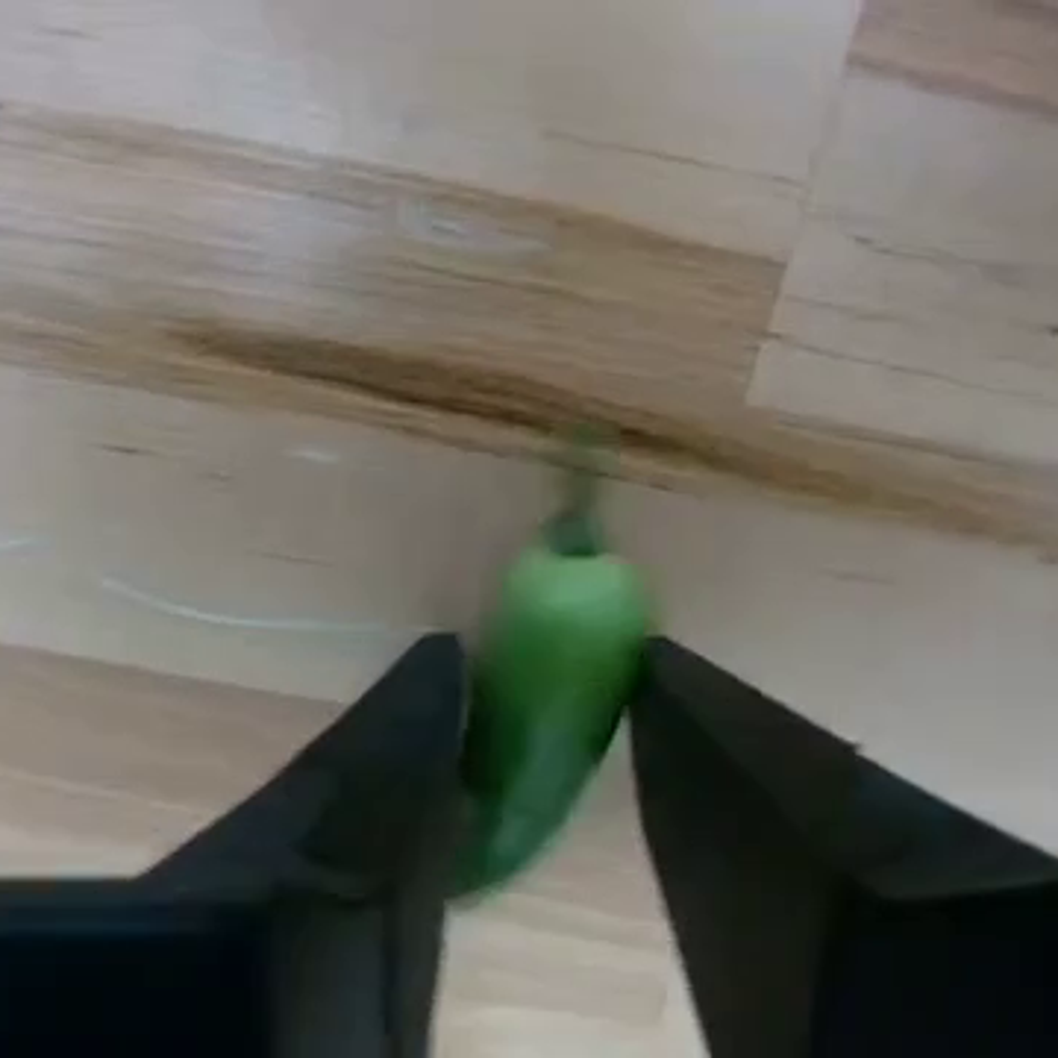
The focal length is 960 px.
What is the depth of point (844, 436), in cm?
9.8
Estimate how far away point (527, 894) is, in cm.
12.1
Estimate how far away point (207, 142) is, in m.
0.089
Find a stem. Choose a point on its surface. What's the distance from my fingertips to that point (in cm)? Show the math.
Where the fingertips would meet: at (565, 683), depth ~ 10.9 cm
Stem: at (577, 524), depth ~ 10.2 cm
Ahead = object depth - fingertip depth = 10.2 - 10.9 = -0.7 cm
Right of the fingertips ~ 0.1 cm
Down from the fingertips ~ -1.8 cm
Distance = sqrt(ahead**2 + right**2 + down**2) = sqrt((-0.7)**2 + 0.1**2 + (-1.8)**2) = 1.9 cm
